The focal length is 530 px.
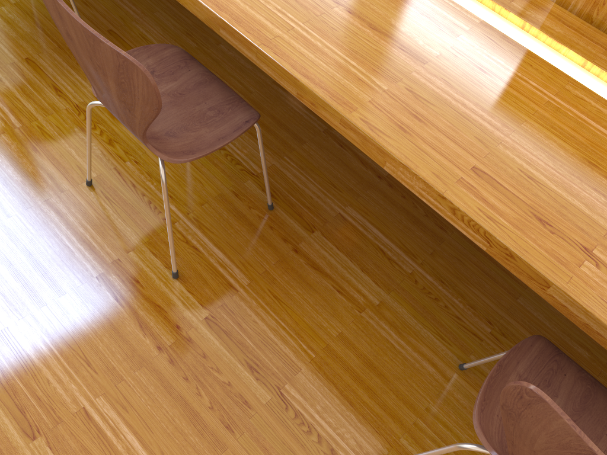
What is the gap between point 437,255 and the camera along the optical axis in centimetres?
161

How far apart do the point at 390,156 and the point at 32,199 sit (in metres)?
1.08

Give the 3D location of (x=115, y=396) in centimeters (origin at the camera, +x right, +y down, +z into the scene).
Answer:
(-45, 40, 125)

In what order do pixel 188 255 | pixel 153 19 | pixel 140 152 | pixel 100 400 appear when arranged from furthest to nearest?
pixel 153 19 > pixel 140 152 > pixel 188 255 > pixel 100 400

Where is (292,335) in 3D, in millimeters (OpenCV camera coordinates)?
(-29, 288, 1400)

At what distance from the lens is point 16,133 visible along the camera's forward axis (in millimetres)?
1638

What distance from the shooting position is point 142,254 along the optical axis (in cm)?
147

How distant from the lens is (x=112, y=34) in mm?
1952

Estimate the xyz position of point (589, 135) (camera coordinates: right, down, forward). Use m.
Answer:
(0.59, -0.19, 1.09)

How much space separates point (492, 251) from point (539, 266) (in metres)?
0.08

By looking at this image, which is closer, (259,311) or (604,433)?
(604,433)

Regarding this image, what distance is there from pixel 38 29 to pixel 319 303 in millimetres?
1439

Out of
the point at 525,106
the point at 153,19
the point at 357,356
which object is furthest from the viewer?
the point at 153,19

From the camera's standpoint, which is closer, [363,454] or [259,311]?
[363,454]

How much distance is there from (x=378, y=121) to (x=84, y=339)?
2.94 feet

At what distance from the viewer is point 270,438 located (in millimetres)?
1249

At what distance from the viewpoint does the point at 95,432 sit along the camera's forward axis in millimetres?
1203

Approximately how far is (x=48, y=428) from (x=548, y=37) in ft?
4.90

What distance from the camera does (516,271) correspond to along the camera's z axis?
3.02 feet

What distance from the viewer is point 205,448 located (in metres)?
1.22

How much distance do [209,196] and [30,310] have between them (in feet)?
1.89

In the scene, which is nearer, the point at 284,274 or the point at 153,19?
the point at 284,274

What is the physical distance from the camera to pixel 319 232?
5.23 feet
